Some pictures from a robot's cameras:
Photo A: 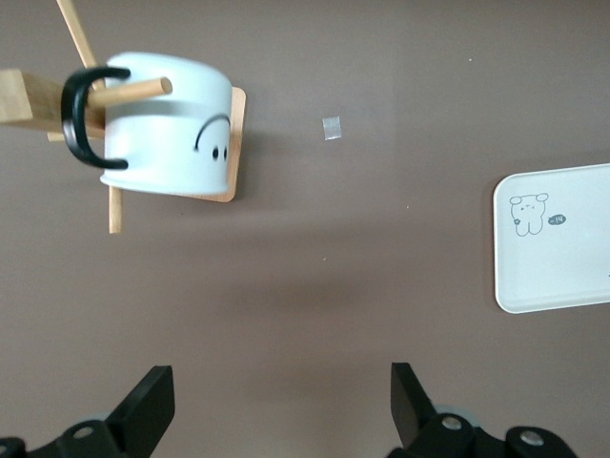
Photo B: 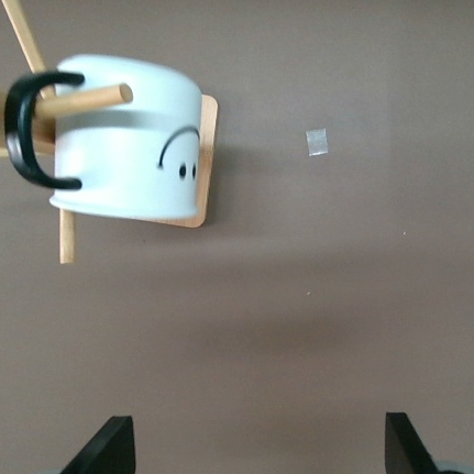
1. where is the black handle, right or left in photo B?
Left.
